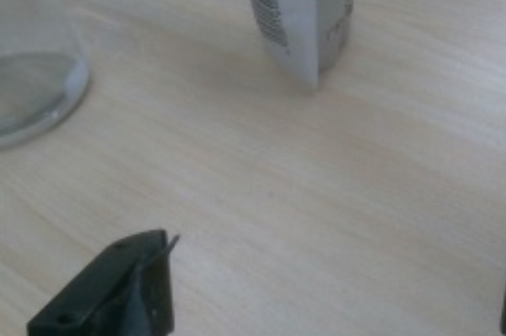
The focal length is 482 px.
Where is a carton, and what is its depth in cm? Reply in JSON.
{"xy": [306, 14], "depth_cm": 18.3}
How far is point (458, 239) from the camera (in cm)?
15.9
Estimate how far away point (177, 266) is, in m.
0.161
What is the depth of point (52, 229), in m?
0.176
